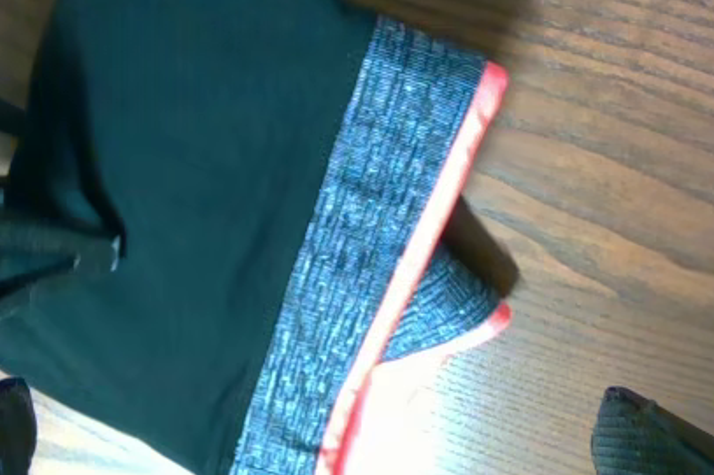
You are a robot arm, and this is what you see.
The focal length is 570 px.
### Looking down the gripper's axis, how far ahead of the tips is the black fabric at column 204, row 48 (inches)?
Roughly 5.8in

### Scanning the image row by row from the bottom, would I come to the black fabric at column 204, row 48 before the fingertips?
No

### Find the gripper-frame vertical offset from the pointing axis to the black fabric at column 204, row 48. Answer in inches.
Up by 1.7in

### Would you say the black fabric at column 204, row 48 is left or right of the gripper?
Left

